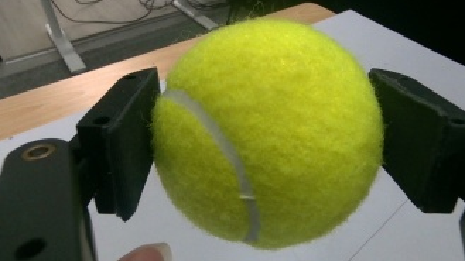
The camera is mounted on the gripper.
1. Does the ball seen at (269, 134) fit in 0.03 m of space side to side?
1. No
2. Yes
1. No
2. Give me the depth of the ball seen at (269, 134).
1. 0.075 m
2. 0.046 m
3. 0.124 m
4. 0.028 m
1. 0.075 m
